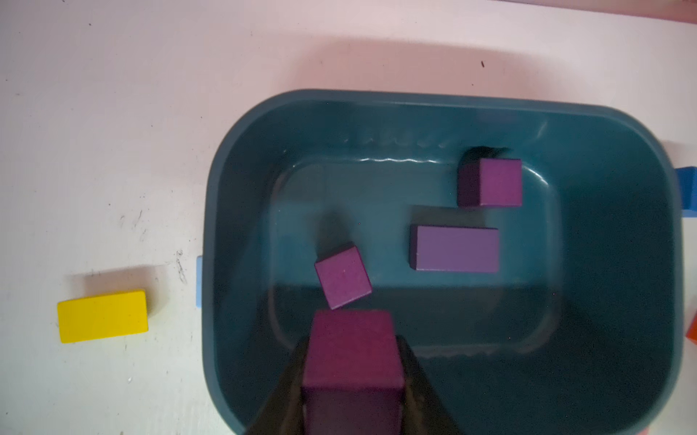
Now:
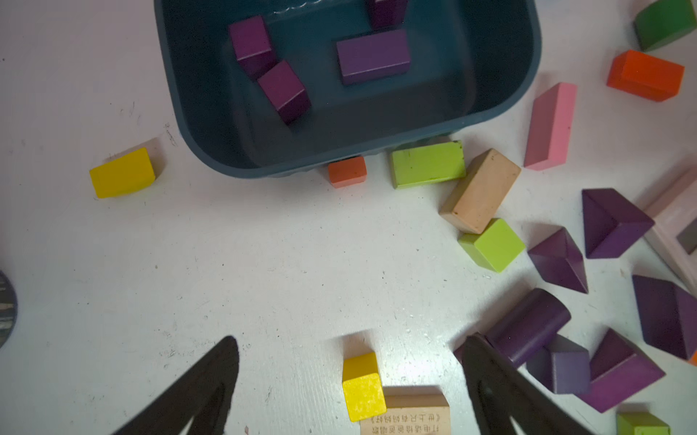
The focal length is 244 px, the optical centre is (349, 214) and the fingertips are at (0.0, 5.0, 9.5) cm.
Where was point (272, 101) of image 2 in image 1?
[327, 295]
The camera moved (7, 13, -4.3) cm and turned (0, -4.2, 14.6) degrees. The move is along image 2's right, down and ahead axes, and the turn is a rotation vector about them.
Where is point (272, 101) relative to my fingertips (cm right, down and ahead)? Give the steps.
Match in image 1: (327, 295)
Lens distortion: small
Corrected for the turn = (327, 295) rotated by (0, 4.2, -14.6) degrees = (366, 296)
Parallax in y = 296 - 101 = 195 px
Pixels from centre = 296 - 214 = 82 px
Depth = (focal length * move down - pixels from centre * move ahead) / parallax = (244 * 13 - 82 * (-4.3)) / 195 = (3172 - (-352.6)) / 195 = 3524.6 / 195 = 18.1 cm
Right of the camera ≈ -5.7 cm
Down from the camera ≈ -7.9 cm
From the fingertips = (right, down, depth) - fingertips = (-5.7, -7.9, 18.1) - (0.0, 5.0, 9.5) = (-5.7, -12.9, 8.6) cm
Would closing now pinch that exact spot? no
